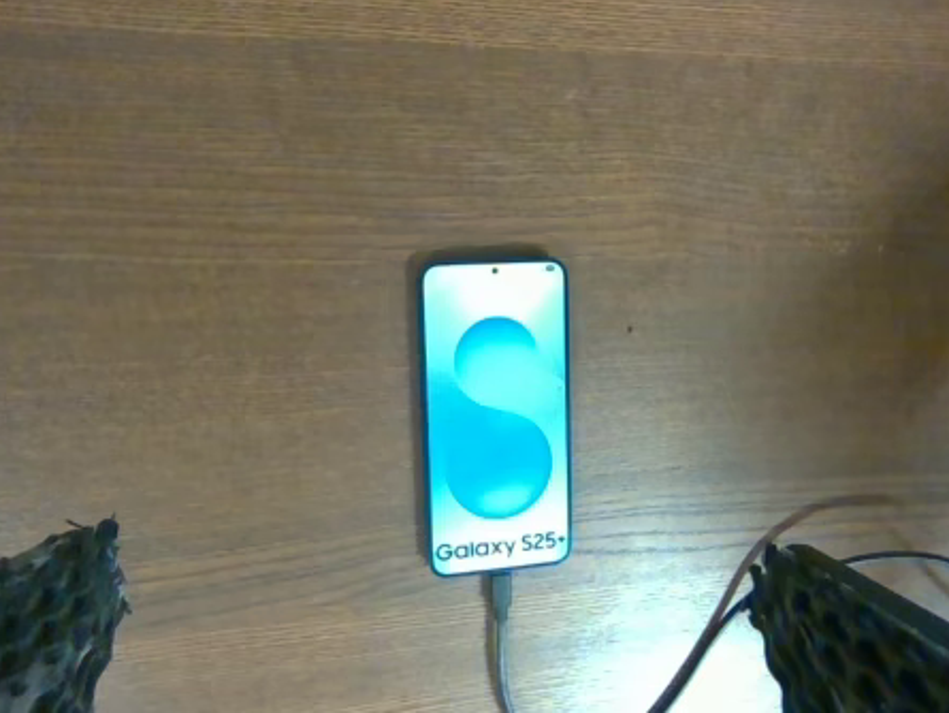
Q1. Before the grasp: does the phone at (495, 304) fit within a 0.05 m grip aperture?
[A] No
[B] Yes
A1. A

